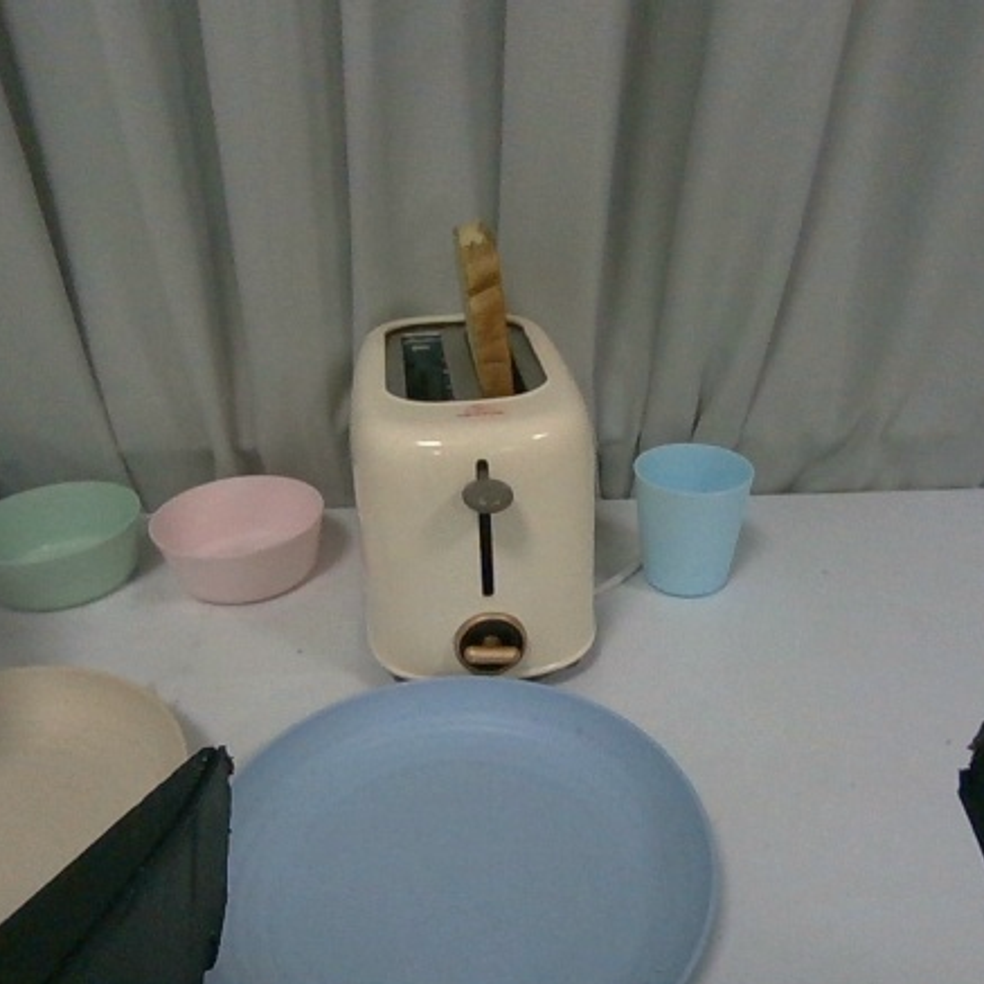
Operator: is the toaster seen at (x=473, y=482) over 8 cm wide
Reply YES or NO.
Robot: YES.
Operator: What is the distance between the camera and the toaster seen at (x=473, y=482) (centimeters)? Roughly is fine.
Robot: About 44 cm.
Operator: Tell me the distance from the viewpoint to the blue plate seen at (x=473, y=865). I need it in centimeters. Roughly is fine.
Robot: About 41 cm.
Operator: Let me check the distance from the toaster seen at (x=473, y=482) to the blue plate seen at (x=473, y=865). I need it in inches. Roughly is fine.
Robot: About 7 in.
